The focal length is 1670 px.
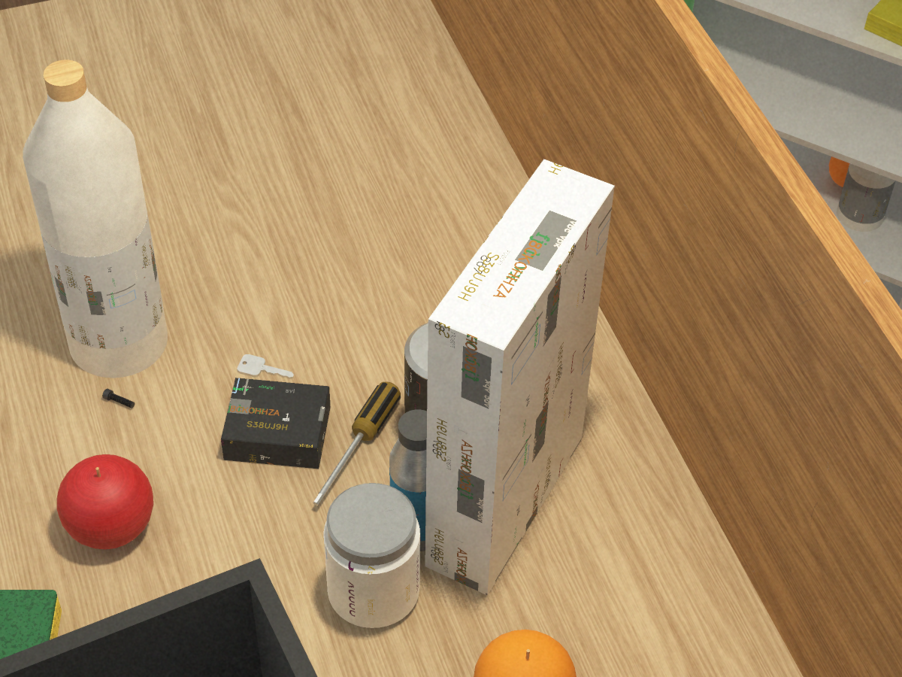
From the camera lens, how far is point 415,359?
1.328m

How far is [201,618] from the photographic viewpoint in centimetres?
108.5

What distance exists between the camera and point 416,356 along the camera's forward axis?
4.363ft

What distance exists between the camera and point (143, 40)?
1.762 m

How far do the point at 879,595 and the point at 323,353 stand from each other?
0.565 meters

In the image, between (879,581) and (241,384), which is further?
(241,384)

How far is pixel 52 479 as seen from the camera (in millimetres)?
1394

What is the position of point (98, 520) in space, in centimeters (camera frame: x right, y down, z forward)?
(-27.5, 14.2, 130.2)

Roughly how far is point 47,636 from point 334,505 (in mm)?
241

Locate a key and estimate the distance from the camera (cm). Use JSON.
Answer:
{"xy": [258, 367], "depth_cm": 147.3}

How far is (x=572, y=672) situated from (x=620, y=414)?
293mm

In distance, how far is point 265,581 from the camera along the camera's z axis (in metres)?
1.077

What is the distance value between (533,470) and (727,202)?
0.869 ft

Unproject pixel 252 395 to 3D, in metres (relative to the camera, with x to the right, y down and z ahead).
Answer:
(-0.168, 0.048, 1.417)

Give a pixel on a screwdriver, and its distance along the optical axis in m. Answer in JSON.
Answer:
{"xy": [367, 425], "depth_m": 1.411}

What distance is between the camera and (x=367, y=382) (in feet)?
4.816

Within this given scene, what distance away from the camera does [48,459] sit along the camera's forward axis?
1407 mm

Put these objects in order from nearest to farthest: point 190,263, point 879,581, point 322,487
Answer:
point 879,581 < point 322,487 < point 190,263

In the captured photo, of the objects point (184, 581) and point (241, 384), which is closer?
point (184, 581)
